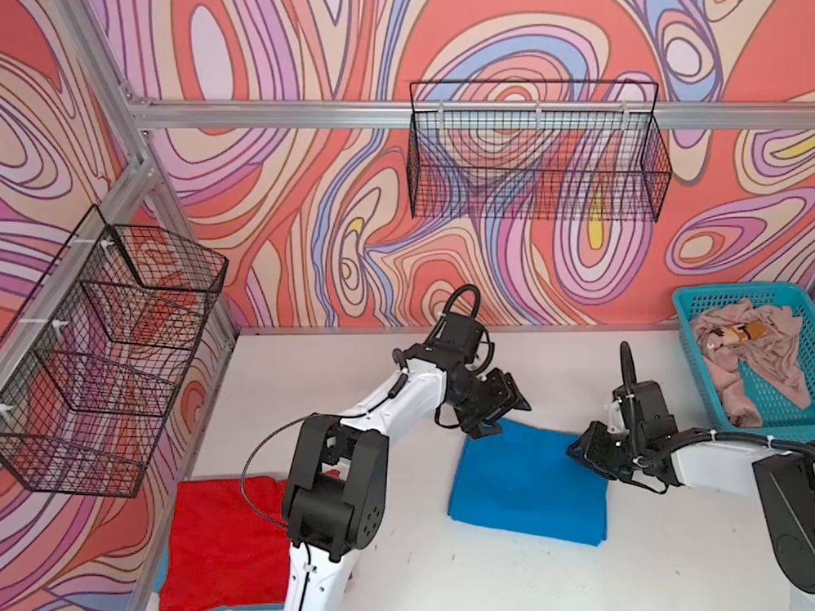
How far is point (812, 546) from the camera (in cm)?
52.9
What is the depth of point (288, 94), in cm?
92.4
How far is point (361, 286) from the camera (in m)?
1.20
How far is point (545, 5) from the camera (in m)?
0.84
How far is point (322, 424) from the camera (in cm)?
62.3
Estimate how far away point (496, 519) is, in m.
0.94
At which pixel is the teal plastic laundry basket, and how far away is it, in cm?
(770, 364), 117.5 cm
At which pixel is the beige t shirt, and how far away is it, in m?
(767, 339), 1.178 m
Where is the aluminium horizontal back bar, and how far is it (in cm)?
(144, 116), 90.7 cm
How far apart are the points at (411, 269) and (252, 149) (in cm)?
34.4
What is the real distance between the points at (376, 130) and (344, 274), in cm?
30.3
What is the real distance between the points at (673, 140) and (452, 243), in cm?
42.5
